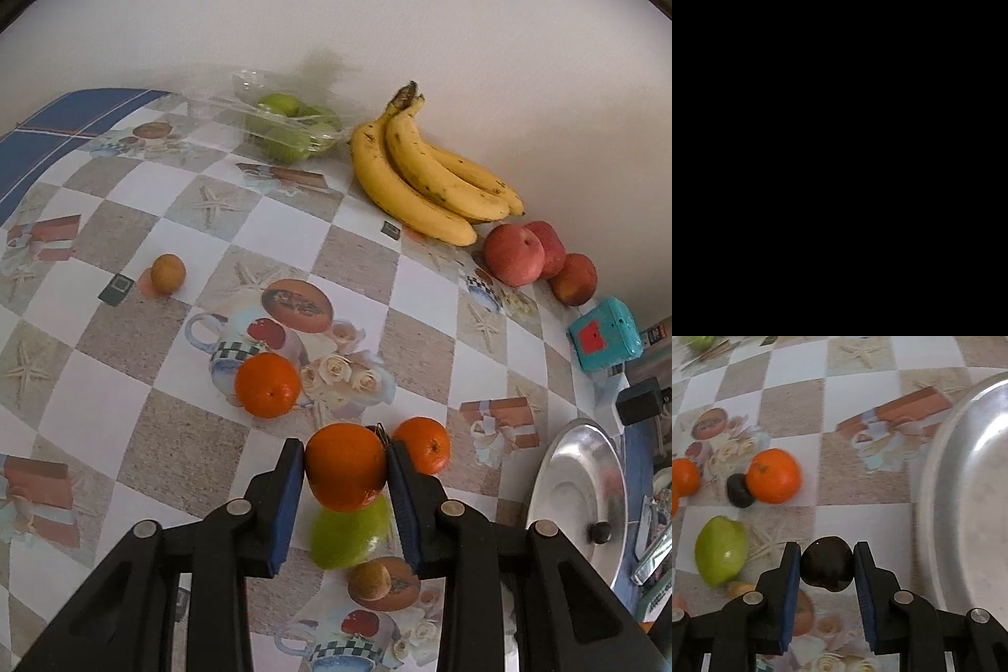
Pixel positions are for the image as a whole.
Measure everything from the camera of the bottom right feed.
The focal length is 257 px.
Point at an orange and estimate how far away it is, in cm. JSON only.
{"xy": [774, 475], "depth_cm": 16.8}
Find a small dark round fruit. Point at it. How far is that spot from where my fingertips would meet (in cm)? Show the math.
Where the fingertips would meet: at (826, 554), depth: about 12.9 cm
Small dark round fruit: at (827, 565), depth: about 11.3 cm
Forward = object depth - fingertip depth = 11.3 - 12.9 = -1.6 cm
Right of the fingertips: about 0.1 cm
Down from the fingertips: about 0.1 cm
Distance = sqrt(forward^2 + right^2 + down^2) = sqrt((-1.6)^2 + 0.1^2 + 0.1^2) = 1.6 cm
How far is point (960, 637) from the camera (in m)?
0.063
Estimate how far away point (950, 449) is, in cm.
14.3
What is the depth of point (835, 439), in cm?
20.0
